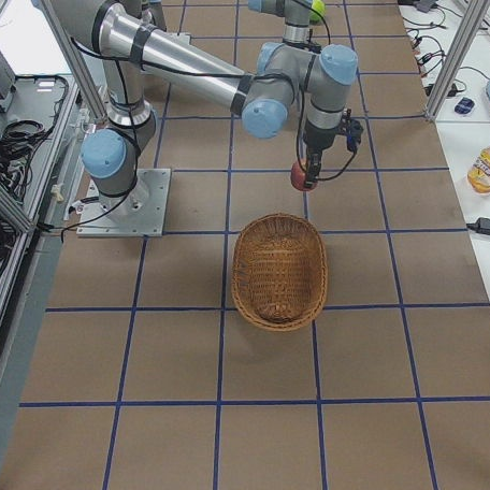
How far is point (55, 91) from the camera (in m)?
2.456
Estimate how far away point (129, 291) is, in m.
1.087
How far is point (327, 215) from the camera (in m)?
1.213
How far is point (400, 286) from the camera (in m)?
1.087
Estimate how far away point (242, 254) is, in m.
1.080
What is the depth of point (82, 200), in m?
1.219
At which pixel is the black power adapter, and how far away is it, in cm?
(487, 226), 125.8 cm
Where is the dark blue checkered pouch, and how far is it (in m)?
(463, 106), 1.524 m
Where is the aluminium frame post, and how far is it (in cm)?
(466, 31), 113.4 cm
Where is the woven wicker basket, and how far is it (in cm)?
(280, 261), 110.9 cm
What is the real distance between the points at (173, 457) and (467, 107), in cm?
154.4
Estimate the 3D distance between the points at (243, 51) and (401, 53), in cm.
63.7
